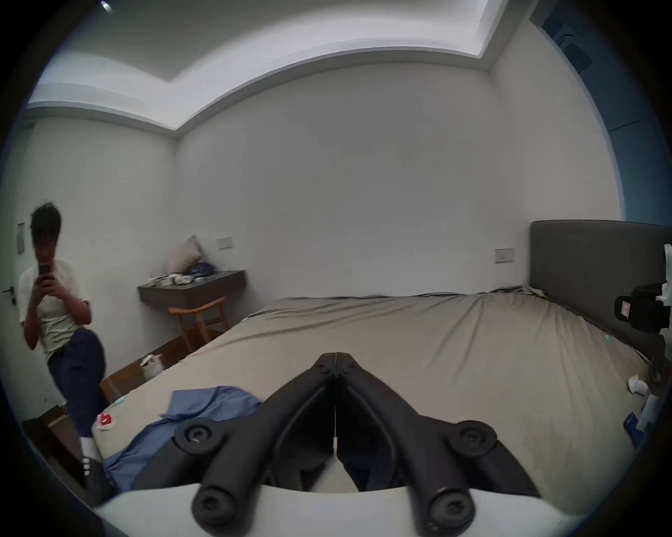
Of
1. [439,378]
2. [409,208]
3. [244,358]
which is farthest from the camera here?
[409,208]

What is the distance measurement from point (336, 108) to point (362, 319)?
4.756ft

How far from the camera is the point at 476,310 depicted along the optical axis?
0.913 metres

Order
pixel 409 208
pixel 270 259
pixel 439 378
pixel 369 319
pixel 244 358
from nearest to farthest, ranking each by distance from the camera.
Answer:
1. pixel 439 378
2. pixel 244 358
3. pixel 369 319
4. pixel 409 208
5. pixel 270 259

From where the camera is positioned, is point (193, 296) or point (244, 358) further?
point (193, 296)

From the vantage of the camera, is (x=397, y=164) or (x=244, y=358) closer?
(x=244, y=358)

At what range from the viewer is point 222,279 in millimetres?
1301

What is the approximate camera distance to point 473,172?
103.6cm

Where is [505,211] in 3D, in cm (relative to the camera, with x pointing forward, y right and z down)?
(102.6, 118.2, -40.7)

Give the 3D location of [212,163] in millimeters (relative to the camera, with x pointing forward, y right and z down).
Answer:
(1447, -1153, -982)

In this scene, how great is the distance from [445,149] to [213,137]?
2.007 metres

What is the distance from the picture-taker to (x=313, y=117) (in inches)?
47.06

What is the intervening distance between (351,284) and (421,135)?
3.794ft

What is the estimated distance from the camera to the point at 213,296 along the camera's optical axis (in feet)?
3.919

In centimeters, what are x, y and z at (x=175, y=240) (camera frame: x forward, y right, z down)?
(172.7, -178.5, -32.2)

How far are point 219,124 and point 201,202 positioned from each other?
79.6 centimetres

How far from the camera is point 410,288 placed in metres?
1.284

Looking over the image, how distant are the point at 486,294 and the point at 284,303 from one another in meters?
1.422

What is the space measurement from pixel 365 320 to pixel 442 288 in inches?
24.98

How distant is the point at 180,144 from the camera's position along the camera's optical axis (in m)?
1.512

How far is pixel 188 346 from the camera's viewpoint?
117.2 cm

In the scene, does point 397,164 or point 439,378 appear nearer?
point 439,378

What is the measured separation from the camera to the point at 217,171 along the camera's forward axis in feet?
4.743
